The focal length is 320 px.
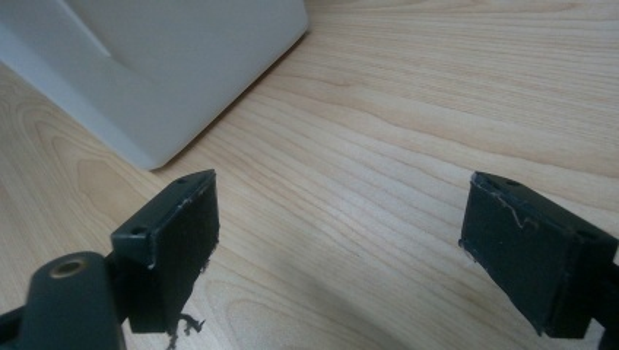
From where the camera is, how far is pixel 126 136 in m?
0.163

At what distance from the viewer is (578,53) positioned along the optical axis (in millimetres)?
152

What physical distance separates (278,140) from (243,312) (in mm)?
91

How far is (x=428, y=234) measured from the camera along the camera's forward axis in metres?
0.122

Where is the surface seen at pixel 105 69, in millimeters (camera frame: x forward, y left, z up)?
(143, 92, 48)

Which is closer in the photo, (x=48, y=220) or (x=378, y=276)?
(x=378, y=276)

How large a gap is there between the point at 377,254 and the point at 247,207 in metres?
0.067

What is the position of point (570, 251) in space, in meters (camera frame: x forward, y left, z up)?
(0.059, -0.049, -0.015)

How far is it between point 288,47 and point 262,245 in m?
0.148

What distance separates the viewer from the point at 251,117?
0.196m

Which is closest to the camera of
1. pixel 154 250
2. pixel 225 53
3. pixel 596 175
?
pixel 154 250

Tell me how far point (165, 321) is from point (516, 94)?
0.549ft

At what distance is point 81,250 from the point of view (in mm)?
170

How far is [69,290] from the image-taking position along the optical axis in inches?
2.15

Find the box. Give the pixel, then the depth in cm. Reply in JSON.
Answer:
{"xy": [168, 66], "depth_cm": 16.4}

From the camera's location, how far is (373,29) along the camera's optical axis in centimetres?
21.5

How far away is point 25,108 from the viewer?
30.8 cm

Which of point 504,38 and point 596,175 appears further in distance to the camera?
point 504,38
